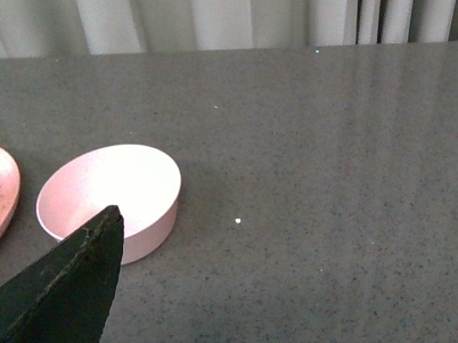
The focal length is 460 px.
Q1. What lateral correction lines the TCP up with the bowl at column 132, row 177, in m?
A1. 0.14 meters left

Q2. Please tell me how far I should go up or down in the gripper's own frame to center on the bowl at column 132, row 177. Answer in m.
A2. 0.20 meters down

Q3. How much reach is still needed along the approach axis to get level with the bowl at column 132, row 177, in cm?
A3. about 27 centimeters

